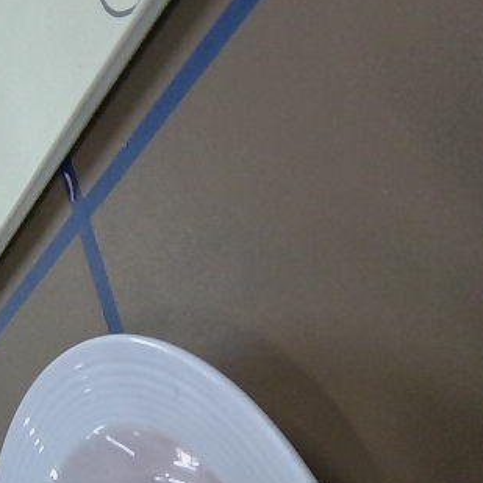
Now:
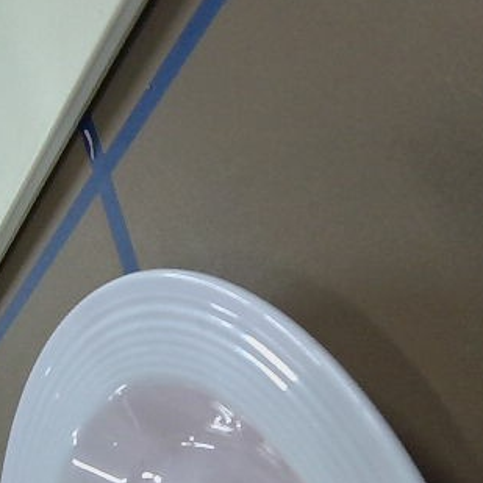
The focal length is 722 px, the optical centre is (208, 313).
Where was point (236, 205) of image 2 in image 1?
[204, 267]
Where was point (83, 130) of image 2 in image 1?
[63, 173]
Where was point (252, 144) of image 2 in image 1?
[218, 215]
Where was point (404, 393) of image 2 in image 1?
[342, 448]
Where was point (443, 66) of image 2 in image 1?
[378, 180]
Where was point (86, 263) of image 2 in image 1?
[66, 296]
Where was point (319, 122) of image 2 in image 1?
[276, 207]
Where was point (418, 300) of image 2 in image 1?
[355, 373]
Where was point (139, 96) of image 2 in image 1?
[116, 151]
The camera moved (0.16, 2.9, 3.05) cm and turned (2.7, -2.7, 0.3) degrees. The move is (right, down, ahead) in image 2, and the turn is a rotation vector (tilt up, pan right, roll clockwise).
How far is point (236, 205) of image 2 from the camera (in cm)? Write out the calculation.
Match in image 1: (204, 267)
Lens distortion: small
With the camera's turn undone = (204, 267) rotated by (-2.7, 2.7, -0.3) degrees = (238, 301)
Parallax in y = 301 - 205 = 96 px
Pixels from centre = 301 - 313 = -12 px
Depth = (focal length * move down - pixels from centre * move ahead) / parallax = (722 * 2.9 - (-12) * 3.05) / 96 = (2093.8 - (-36.6)) / 96 = 2130.4 / 96 = 22.2 cm
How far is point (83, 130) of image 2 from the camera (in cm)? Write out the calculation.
Match in image 1: (63, 173)
Lens distortion: small
With the camera's turn undone = (63, 173) rotated by (-2.7, 2.7, -0.3) degrees = (98, 210)
Parallax in y = 210 - 130 = 80 px
Pixels from centre = 210 - 313 = -103 px
Depth = (focal length * move down - pixels from centre * move ahead) / parallax = (722 * 2.9 - (-103) * 3.05) / 80 = (2093.8 - (-314.15)) / 80 = 2407.95 / 80 = 30.1 cm
